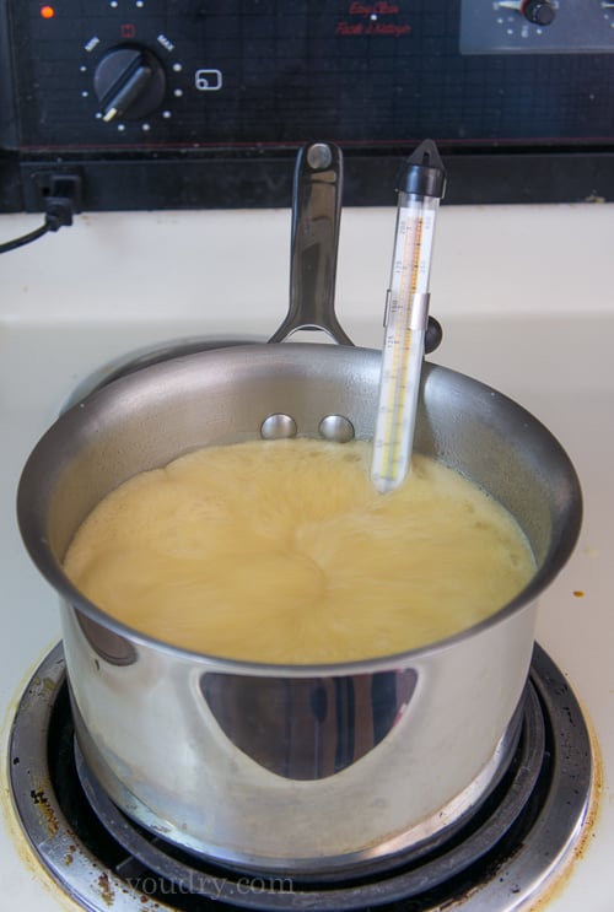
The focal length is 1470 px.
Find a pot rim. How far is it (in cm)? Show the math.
Position in the image: (253, 667)
Edge pixels: (17, 519), (572, 549)
Span in the image = √((572 - 17)² + (549 - 519)²) = 556 px
Real span ≈ 18.8 cm
Distance from the camera = focal length × real span / span in the image = 1470 × 18.8 / 556 = 49.7 cm
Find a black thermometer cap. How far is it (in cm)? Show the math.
Position in the image: (424, 172)
Edge pixels: (420, 195), (429, 140)
Span in the image = √((429 - 420)² + (195 - 140)²) = 56 px
Real span ≈ 2.3 cm
Distance from the camera = focal length × real span / span in the image = 1470 × 2.3 / 56 = 60.4 cm
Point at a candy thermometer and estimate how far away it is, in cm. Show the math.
Position in the image: (405, 314)
Edge pixels: (383, 491), (425, 140)
Span in the image = √((425 - 383)² + (491 - 140)²) = 354 px
Real span ≈ 15.2 cm
Distance from the camera = focal length × real span / span in the image = 1470 × 15.2 / 354 = 63.1 cm
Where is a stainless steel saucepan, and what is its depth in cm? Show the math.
Position in the image: (294, 718)
Edge pixels: (303, 158), (303, 875)
Span in the image = 875 - 158 = 717 px
Real span ≈ 25.9 cm
Distance from the camera = focal length × real span / span in the image = 1470 × 25.9 / 717 = 53.1 cm
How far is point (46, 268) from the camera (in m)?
0.83
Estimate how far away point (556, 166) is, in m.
0.81
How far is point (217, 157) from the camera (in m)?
0.79
